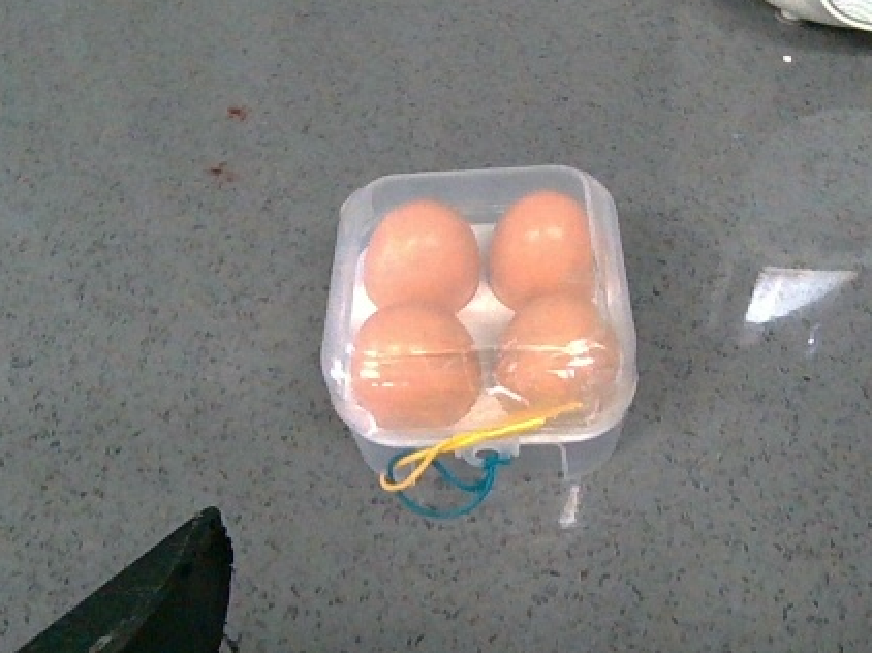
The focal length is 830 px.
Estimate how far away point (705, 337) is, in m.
0.328
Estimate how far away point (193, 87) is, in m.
0.437
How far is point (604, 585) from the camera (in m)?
0.267
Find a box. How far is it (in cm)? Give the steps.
Location: (571, 385)
Opposite edges: (327, 322), (631, 322)
Size in the image = 631 - 327 = 304 px
Real size ≈ 9.6 cm
Distance from the camera = focal length × real size / size in the image = 830 × 9.6 / 304 = 26.2 cm
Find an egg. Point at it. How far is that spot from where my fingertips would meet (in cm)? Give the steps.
Where the fingertips would meet: at (563, 540), depth ≈ 10.2 cm
Egg: at (420, 259), depth ≈ 27.8 cm
Forward = object depth - fingertip depth = 27.8 - 10.2 = 17.6 cm
Right of the fingertips ≈ -3.2 cm
Down from the fingertips ≈ -5.8 cm
Straight-line distance = √(forward² + right² + down²) = √(17.6² + (-3.2)² + (-5.8)²) = 18.8 cm
